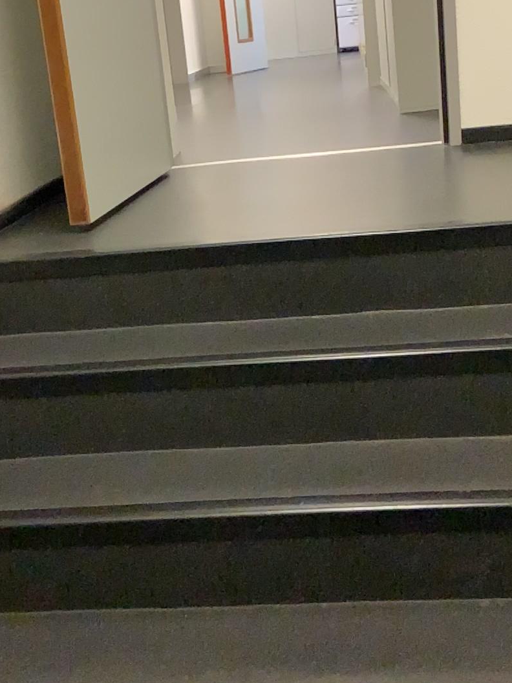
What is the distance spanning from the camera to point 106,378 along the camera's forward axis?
1964mm

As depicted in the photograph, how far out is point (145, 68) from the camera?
9.72 ft

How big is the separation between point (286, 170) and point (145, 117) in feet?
1.44

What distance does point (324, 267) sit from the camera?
214cm

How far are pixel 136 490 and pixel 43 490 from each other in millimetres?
176

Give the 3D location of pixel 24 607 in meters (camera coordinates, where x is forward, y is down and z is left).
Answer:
(1.80, 0.45, 0.40)

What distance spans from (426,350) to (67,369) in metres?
0.68

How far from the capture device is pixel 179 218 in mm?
2464

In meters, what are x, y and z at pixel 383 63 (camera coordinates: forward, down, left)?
(4.69, -1.28, -0.59)

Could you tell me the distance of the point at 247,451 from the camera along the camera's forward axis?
190 centimetres

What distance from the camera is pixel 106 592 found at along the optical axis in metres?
1.79

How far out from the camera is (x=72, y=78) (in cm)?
235

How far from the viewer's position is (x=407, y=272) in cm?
213

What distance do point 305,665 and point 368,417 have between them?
1.62ft

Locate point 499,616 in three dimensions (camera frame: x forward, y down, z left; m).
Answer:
(1.65, 0.43, -0.38)

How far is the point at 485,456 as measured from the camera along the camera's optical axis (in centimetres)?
180
